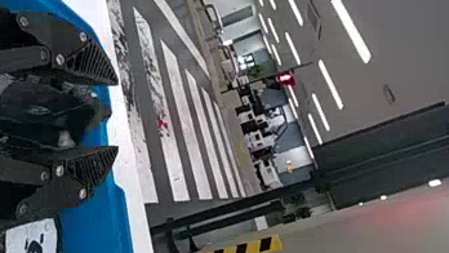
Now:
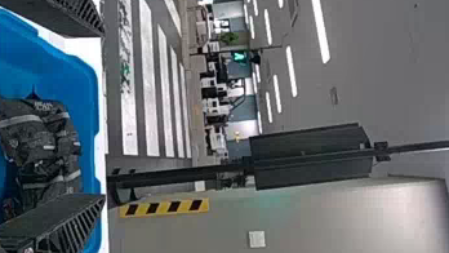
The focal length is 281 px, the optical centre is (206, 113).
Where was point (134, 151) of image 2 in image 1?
[185, 196]
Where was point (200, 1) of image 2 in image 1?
[220, 43]
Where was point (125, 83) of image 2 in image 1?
[163, 126]
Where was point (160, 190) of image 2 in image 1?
[220, 236]
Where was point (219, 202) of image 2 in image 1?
[292, 234]
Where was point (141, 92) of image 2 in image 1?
[180, 134]
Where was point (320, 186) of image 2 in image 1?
[412, 195]
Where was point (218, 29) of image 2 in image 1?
[244, 65]
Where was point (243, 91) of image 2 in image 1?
[283, 118]
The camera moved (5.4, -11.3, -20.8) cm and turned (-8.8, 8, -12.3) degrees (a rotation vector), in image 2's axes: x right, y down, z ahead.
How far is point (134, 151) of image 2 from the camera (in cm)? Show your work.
Same point in image 1: (185, 196)
Lens distortion: small
Corrected for the turn = (185, 196) rotated by (8.8, -8, 12.3) degrees = (134, 142)
Shift in y = 142 - 151 = -9 px, too small to triangulate
Depth ~ 303.2 cm
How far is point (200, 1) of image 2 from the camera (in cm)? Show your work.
Same point in image 1: (220, 43)
Lens distortion: small
Corrected for the turn = (220, 43) rotated by (8.8, -8, 12.3) degrees = (201, -4)
Shift in y = -4 - 1 = -5 px, too small to triangulate
Depth ~ 757.0 cm
